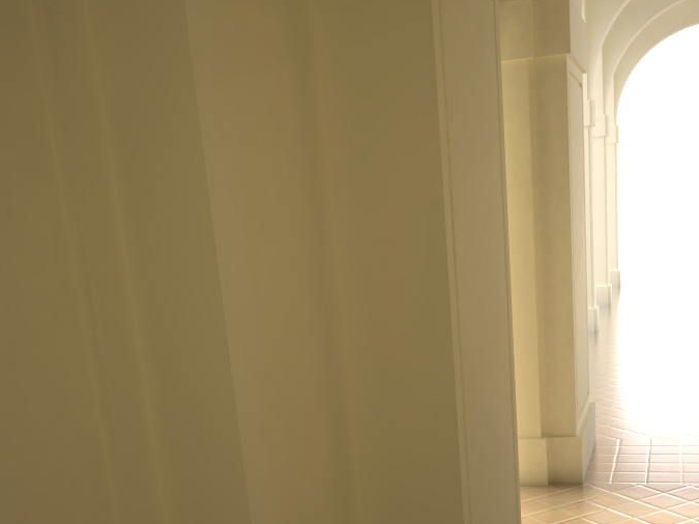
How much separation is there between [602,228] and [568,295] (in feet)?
42.3

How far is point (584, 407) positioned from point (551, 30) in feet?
11.1

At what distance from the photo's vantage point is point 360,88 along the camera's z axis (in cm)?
358

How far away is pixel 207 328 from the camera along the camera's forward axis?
276 cm

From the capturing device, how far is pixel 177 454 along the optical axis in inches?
112

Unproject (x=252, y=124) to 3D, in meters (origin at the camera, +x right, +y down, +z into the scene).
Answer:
(-0.31, -0.42, 3.04)

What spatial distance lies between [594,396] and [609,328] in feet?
18.9

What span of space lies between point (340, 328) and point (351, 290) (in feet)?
0.52

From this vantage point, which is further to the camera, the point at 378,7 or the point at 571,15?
the point at 571,15

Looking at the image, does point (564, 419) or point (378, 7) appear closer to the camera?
point (378, 7)

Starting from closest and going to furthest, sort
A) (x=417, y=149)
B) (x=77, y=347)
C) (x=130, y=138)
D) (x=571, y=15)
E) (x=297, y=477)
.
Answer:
(x=77, y=347), (x=130, y=138), (x=297, y=477), (x=417, y=149), (x=571, y=15)

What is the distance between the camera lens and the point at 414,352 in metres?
3.59

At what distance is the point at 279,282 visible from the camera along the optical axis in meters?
3.13

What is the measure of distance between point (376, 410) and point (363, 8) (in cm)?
150

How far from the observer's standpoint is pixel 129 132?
2783mm

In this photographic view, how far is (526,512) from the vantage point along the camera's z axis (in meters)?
7.20

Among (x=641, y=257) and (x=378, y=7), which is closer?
(x=378, y=7)

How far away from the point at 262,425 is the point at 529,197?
527 cm

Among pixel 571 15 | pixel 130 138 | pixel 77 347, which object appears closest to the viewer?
pixel 77 347

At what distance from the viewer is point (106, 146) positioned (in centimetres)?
279

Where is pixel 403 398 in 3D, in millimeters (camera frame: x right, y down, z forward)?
(216, 540, 3624)

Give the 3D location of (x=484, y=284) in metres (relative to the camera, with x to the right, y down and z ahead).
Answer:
(0.61, 0.10, 4.17)

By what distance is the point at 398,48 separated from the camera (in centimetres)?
352
